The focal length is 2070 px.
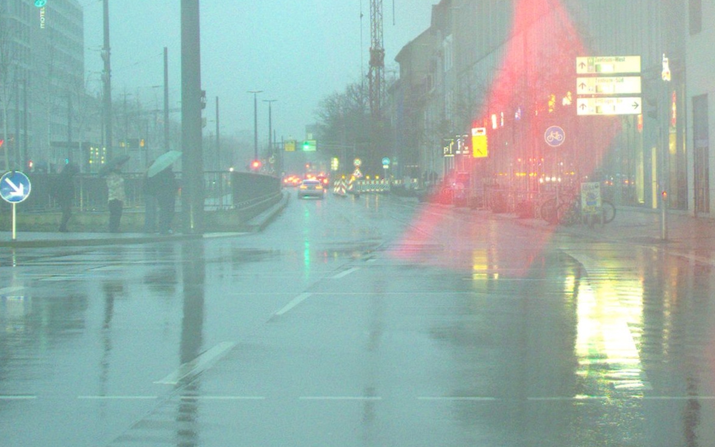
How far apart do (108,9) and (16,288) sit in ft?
18.2

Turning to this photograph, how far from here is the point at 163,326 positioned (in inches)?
1571

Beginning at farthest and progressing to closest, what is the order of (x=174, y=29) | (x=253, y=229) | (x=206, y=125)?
(x=253, y=229) > (x=206, y=125) > (x=174, y=29)

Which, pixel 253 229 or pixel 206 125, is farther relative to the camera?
pixel 253 229

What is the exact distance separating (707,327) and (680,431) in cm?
293

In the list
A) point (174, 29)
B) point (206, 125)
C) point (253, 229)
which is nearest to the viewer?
point (174, 29)

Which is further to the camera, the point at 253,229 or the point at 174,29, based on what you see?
the point at 253,229

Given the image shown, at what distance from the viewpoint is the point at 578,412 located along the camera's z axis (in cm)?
5657

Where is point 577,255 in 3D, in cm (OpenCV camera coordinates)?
(604, 89, 5676)

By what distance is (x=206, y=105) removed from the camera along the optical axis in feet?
150

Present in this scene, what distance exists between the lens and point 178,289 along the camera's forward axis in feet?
147

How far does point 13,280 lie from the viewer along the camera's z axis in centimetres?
3959

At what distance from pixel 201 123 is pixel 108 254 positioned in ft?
22.0

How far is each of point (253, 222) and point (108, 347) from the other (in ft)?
42.1

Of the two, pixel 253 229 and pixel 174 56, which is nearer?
pixel 174 56

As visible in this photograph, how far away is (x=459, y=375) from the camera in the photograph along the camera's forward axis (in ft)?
187

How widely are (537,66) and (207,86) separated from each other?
45.0ft

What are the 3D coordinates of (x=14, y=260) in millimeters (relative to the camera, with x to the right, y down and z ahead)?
(-6493, 703, 39572)

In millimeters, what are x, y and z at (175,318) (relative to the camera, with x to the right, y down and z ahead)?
(-3474, 1813, 39903)

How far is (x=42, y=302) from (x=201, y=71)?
8.11 m

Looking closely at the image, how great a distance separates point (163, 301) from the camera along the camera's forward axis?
39.9 m

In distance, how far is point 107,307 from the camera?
39774mm

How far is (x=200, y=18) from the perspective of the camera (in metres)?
45.8
